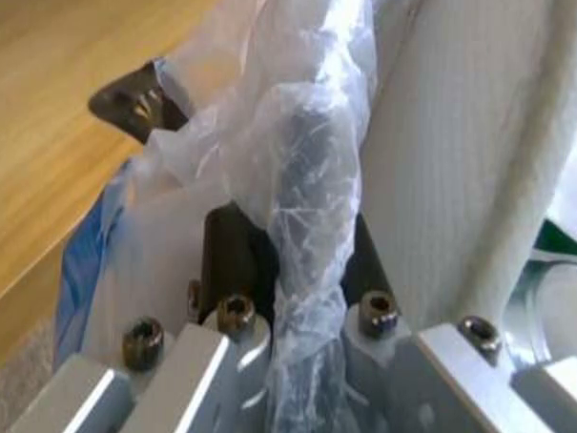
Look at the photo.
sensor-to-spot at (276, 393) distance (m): 0.10
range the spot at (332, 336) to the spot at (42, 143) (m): 0.34
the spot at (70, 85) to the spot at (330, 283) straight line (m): 0.38
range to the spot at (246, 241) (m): 0.12
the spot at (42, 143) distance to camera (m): 0.37
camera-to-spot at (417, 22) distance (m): 0.15
